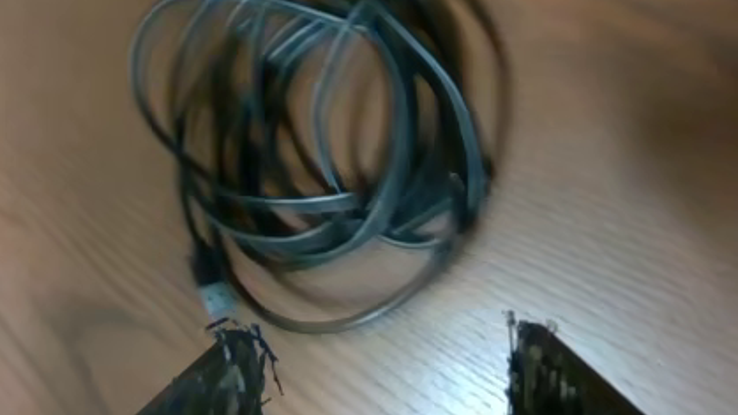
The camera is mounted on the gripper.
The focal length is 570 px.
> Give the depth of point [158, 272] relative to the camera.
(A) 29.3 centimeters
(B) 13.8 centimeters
A
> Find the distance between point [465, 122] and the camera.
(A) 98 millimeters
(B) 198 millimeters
B
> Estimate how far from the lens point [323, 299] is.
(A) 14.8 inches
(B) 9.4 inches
B
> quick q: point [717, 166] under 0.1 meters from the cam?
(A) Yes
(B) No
B
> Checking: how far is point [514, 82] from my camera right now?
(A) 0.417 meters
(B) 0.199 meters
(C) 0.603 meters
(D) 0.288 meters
B
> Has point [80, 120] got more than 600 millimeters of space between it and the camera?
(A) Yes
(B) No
B
